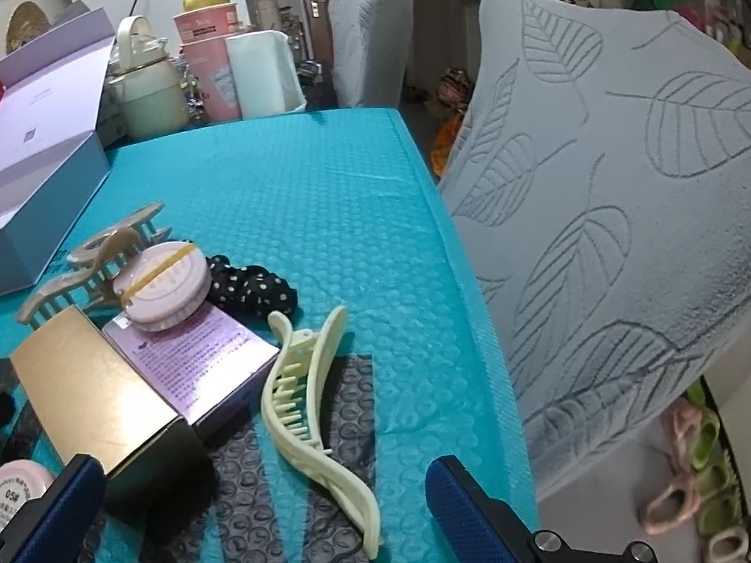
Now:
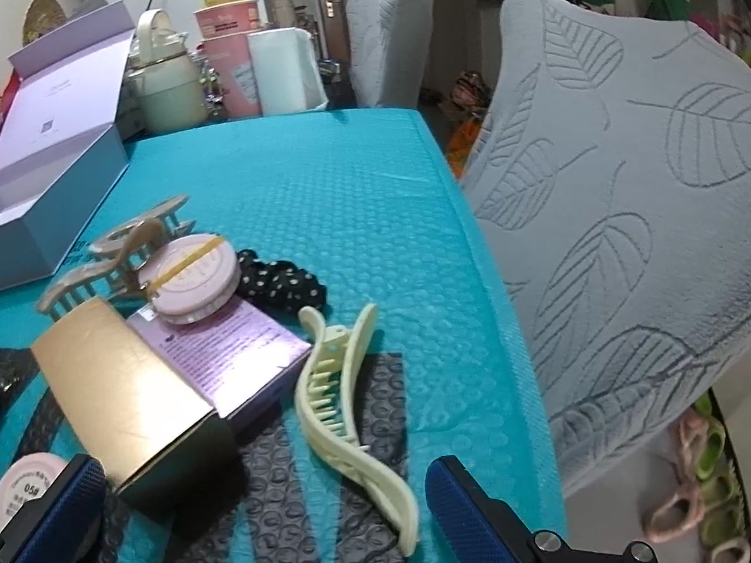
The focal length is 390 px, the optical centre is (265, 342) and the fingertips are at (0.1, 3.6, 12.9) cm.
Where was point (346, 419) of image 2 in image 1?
[311, 423]
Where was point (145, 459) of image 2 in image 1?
[115, 464]
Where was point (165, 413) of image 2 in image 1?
[135, 420]
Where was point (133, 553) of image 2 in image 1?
[108, 556]
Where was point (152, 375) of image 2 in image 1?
[123, 382]
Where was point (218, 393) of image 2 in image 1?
[187, 399]
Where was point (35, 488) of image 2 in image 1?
[15, 494]
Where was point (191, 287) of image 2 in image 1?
[162, 294]
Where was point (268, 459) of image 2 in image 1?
[238, 463]
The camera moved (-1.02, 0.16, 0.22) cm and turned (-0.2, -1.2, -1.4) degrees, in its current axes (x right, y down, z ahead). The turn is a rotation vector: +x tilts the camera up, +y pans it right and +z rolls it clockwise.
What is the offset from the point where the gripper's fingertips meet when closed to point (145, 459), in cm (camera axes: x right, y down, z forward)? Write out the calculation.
Same point in image 1: (115, 464)
Lens distortion: too large to triangulate
Estimated depth ≈ 11.3 cm
Right of the camera ≈ -3.7 cm
Down from the camera ≈ 3.6 cm
Offset = (right, down, depth) − fingertips = (-3.7, 3.6, 11.3) − (0.1, 3.6, 12.9) = (-3.8, 0.0, -1.6) cm
If I closed now, would that point be between the fingertips? maybe
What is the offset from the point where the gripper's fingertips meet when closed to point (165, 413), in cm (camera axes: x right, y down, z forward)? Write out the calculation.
Same point in image 1: (135, 420)
Lens distortion: too large to triangulate
Estimated depth ≈ 12.4 cm
Right of the camera ≈ -3.3 cm
Down from the camera ≈ 2.4 cm
Offset = (right, down, depth) − fingertips = (-3.3, 2.4, 12.4) − (0.1, 3.6, 12.9) = (-3.4, -1.2, -0.5) cm
If I closed now, would that point be between the fingertips? maybe
